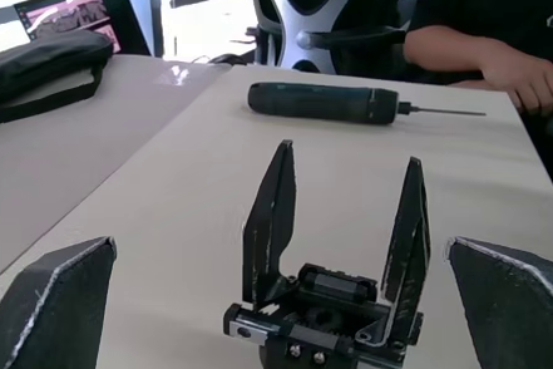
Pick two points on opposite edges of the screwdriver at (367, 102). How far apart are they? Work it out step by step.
True size ≈ 3.8 cm
Edges: (366, 123), (368, 88)
Apparent size = √((368 − 366)² + (123 − 88)²) = 35 px
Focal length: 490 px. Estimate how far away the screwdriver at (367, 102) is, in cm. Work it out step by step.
Distance from the camera = focal length × true size ÷ apparent size = 490 × 3.8 ÷ 35 = 53.2 cm
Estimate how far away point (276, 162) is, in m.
0.183
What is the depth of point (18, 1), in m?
0.924
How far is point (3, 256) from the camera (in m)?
0.367
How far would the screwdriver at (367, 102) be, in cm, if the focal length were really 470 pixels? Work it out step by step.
Distance from the camera = focal length × true size ÷ apparent size = 470 × 3.8 ÷ 35 = 51.0 cm
